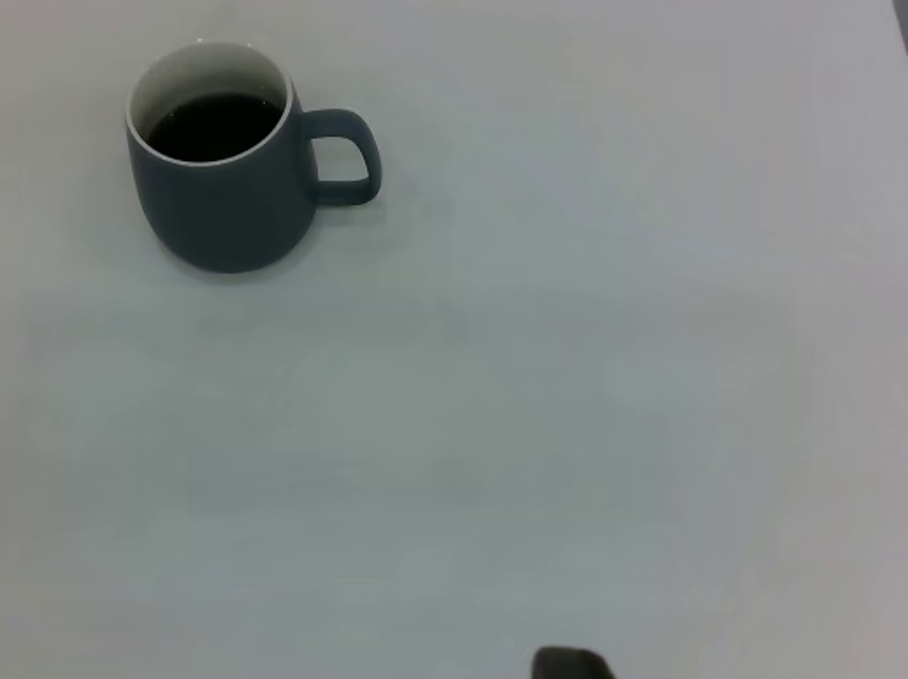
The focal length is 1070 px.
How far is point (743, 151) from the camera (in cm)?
61.1
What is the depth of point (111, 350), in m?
0.567
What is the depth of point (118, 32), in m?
0.670
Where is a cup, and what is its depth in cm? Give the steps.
Pixel: (223, 193)
Endpoints: (178, 51), (301, 240)
Apparent size = √((301 − 178)² + (240 − 51)²) = 225 px
True size ≈ 11.6 cm
Distance from the camera = focal length × true size ÷ apparent size = 1070 × 11.6 ÷ 225 = 55.2 cm
